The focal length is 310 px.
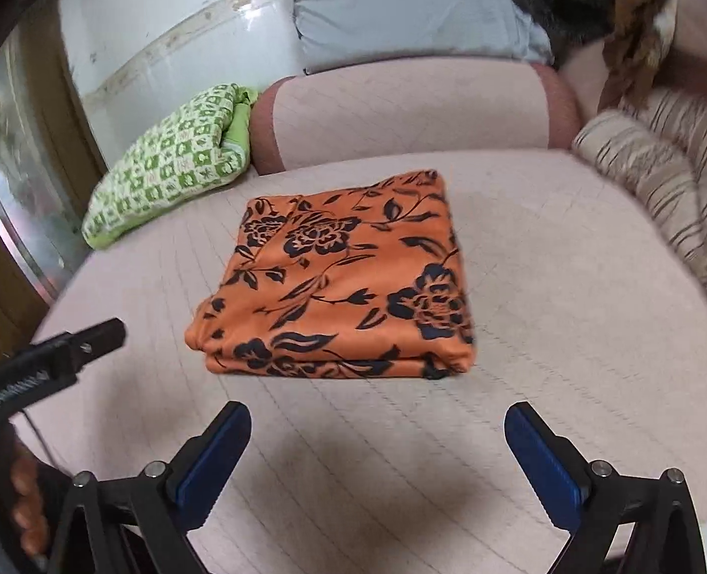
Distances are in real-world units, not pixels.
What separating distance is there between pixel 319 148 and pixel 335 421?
0.603 metres

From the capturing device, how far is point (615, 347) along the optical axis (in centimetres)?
18.2

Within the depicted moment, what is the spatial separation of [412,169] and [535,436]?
1.663ft

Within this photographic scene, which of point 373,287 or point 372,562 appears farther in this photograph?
point 373,287

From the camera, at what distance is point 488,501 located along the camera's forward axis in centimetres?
13.4

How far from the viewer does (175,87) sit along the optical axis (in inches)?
32.26

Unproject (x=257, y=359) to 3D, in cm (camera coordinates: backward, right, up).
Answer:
(-21.5, -7.2, -5.3)

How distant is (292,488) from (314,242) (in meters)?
0.211

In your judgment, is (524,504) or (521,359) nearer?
(524,504)

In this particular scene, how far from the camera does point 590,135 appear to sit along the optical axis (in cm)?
41.4

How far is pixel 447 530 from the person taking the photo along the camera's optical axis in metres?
0.127

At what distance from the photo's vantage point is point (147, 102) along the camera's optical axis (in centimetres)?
85.0

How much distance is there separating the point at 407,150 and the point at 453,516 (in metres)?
0.645

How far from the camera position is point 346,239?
27.7cm

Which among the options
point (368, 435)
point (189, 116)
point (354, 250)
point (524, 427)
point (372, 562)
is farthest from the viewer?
point (189, 116)

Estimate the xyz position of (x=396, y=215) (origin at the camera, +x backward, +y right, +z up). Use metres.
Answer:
(-0.292, 0.041, 0.070)

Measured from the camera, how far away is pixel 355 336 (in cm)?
19.7

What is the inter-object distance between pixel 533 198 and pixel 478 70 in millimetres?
398

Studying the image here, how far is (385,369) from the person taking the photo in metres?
0.204

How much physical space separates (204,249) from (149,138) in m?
0.425

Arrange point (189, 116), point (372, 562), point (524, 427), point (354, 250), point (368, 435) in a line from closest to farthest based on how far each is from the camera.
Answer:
point (524, 427)
point (372, 562)
point (368, 435)
point (354, 250)
point (189, 116)

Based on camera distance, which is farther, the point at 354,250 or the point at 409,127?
the point at 409,127

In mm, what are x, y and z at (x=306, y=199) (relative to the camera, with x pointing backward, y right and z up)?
(-371, -60, 111)
